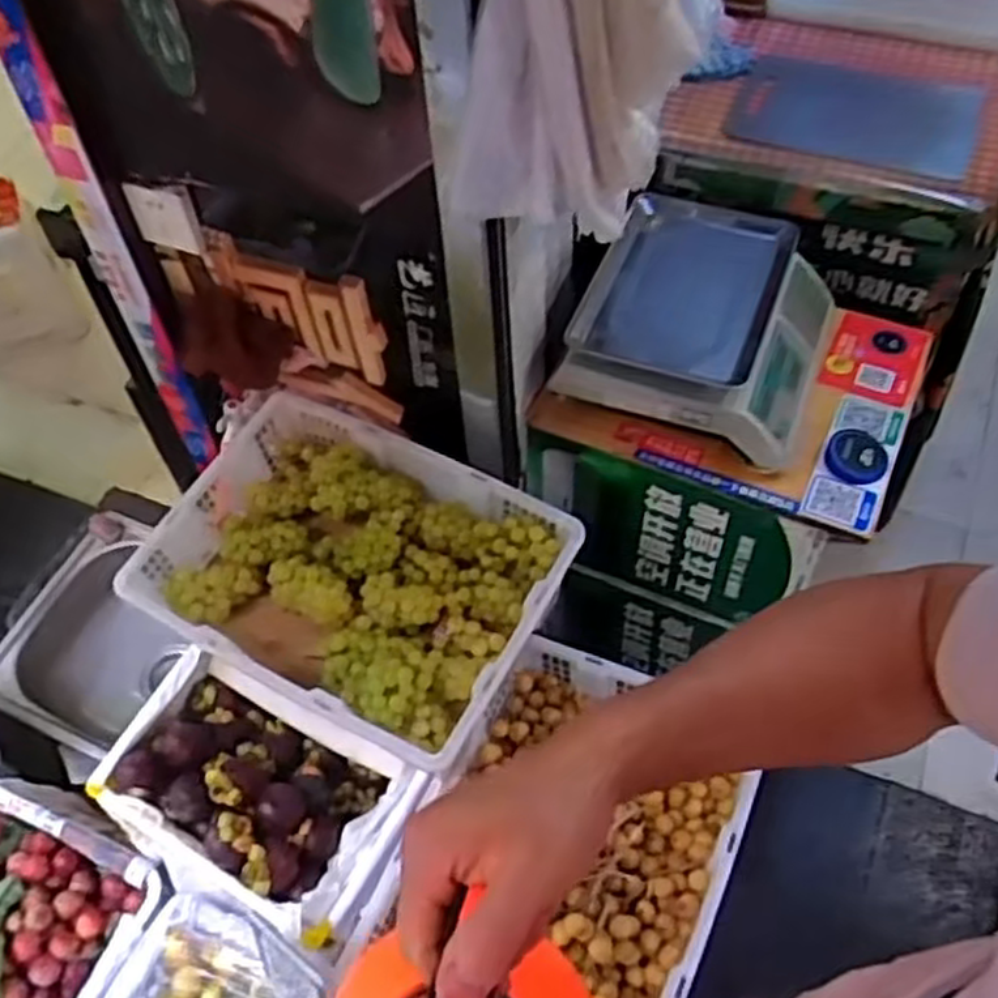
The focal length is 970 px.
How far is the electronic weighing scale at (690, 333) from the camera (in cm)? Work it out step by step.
Edges: (592, 279), (821, 366)
True size ≈ 33.2 cm
Apparent size = √((821 − 592)² + (366 − 279)²) = 245 px
Depth = focal length × true size / apparent size = 970 × 33.2 / 245 = 131.4 cm
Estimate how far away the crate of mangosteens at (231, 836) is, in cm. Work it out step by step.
Edges: (122, 733), (382, 875)
True size ≈ 37.2 cm
Apparent size = √((382 − 122)² + (875 − 733)²) = 296 px
Depth = focal length × true size / apparent size = 970 × 37.2 / 296 = 121.9 cm
